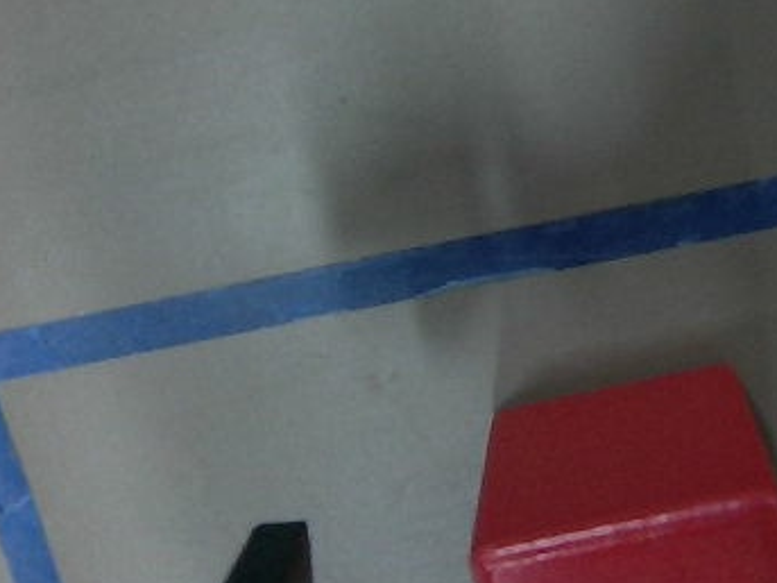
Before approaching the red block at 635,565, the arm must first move 2 mm right and 7 mm down.
